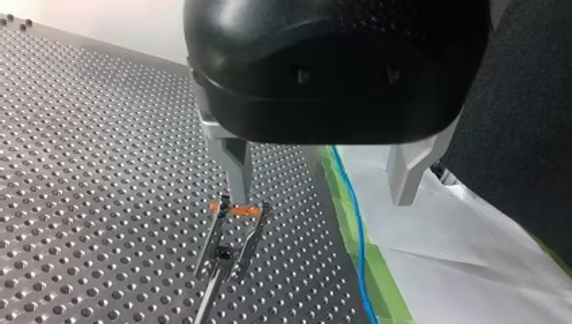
The point at 468,159: less than 100 cm from camera? (Y/N)
Answer: Y.
From the camera, how far is the forked clip at 232,223, in cm? Use a full sentence.
Answer: Relative to the camera, the forked clip at 232,223 sits at a depth of 47.9 cm.
Give me the depth of the point at 128,76. Give it in cm. Use a full sentence.
Answer: The point at 128,76 has a depth from the camera of 69.9 cm.
Does the point at 373,84 appear closer to the camera than the point at 101,239 in this picture? (Y/N)
Answer: Y.
Is the camera more than 5 cm away from the point at 310,80? (Y/N)
Answer: Y.
The point at 505,251 is less than 30 cm from camera, true? (Y/N)
Answer: N.
Under 4 cm from the camera, the point at 325,27? (Y/N)
Answer: N.
what is distance between the forked clip at 232,223 and the point at 310,80
Give it in cm. Use a full sentence.
Answer: A string stretched from the forked clip at 232,223 to the point at 310,80 would measure 41.1 cm.
